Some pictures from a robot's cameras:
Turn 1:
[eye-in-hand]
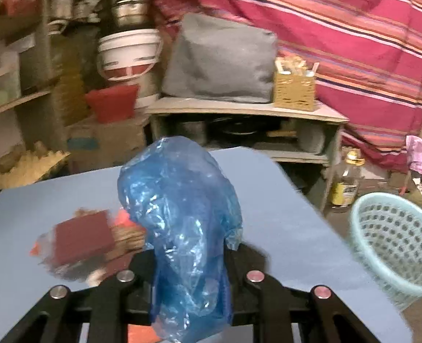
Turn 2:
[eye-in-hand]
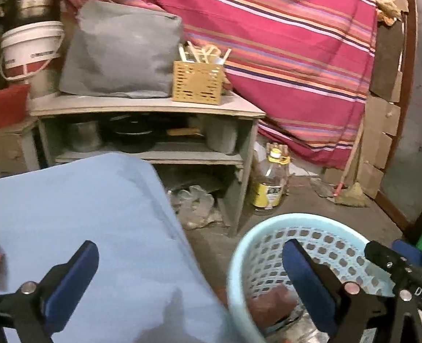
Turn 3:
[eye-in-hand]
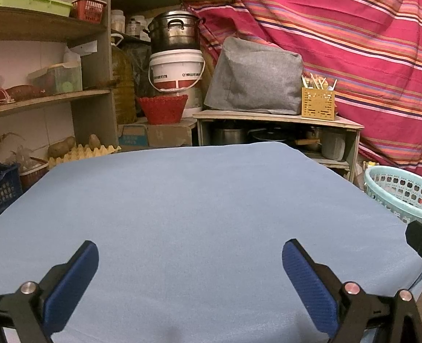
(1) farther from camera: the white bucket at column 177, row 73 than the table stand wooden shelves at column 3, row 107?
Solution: yes
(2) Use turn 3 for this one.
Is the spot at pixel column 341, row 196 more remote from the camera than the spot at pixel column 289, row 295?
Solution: yes
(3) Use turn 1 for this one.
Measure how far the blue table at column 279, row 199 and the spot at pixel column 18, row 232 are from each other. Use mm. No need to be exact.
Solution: The distance is about 509mm.
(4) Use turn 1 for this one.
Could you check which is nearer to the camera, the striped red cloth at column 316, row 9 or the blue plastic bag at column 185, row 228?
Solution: The blue plastic bag is nearer.
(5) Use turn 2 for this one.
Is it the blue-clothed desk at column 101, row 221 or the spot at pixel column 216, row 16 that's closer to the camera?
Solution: It's the blue-clothed desk at column 101, row 221.
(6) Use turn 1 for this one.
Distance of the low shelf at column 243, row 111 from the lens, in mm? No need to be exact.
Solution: Depth: 766mm.
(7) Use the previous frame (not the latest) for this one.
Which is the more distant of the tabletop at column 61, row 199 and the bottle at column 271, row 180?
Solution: The farther one is the bottle.
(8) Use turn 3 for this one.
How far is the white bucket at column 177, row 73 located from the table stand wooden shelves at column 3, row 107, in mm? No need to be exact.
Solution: Around 850mm, point to point.
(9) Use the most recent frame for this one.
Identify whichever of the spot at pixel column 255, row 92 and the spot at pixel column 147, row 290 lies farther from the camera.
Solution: Farther: the spot at pixel column 255, row 92
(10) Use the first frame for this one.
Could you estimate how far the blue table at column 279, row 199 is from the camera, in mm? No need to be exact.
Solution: It's about 403mm away.
